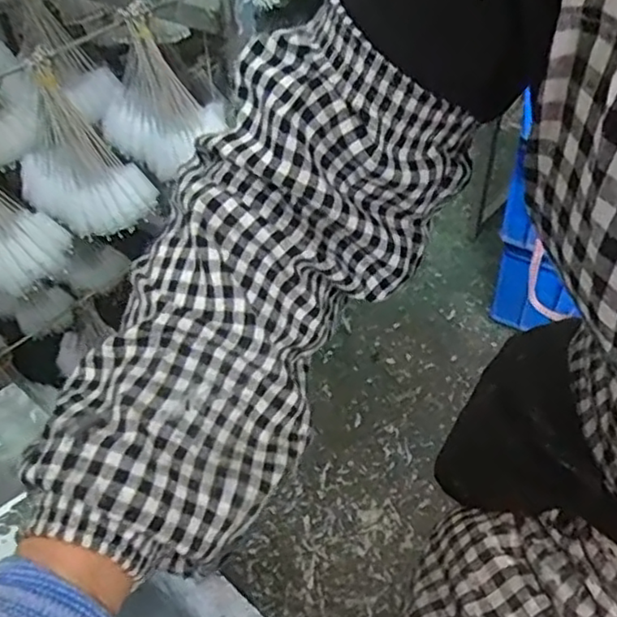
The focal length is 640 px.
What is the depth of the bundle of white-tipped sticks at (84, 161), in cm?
78.9
